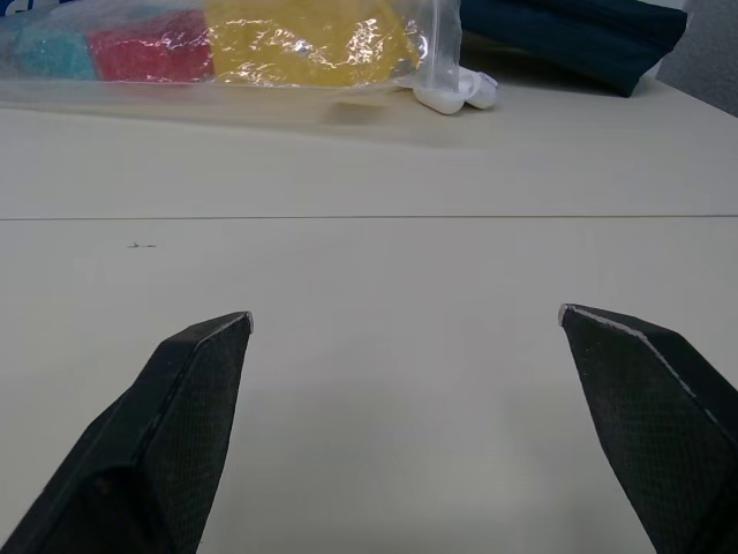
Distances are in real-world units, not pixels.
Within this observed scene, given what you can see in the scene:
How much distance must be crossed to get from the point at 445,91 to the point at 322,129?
0.102 metres

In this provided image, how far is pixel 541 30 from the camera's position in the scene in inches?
15.40

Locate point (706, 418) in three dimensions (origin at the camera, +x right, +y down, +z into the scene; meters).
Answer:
(0.046, 0.019, 0.060)

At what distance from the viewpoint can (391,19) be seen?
13.84 inches

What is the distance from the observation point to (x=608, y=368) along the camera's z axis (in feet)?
0.278

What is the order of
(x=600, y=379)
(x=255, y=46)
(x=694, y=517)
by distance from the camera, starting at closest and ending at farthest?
(x=694, y=517) → (x=600, y=379) → (x=255, y=46)

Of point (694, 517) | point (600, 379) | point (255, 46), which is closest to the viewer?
point (694, 517)

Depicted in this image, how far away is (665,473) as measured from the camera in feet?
0.222

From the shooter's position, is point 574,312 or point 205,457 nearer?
point 205,457

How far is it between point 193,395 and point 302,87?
319 mm

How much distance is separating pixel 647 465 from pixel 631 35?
454 mm

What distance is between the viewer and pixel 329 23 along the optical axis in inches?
13.77

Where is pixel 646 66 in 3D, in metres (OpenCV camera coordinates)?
(0.263, -0.203, 0.425)

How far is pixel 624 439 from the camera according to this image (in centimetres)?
7.9

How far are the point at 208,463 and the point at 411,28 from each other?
1.184 feet

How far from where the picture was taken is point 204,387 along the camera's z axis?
0.245 feet

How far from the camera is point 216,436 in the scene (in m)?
0.080

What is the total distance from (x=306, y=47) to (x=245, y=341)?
309 mm

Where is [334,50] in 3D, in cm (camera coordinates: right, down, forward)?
(-2.8, -17.4, 34.2)

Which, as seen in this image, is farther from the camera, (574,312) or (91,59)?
(91,59)

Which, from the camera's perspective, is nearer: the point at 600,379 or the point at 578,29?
the point at 600,379

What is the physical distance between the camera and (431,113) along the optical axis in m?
0.383
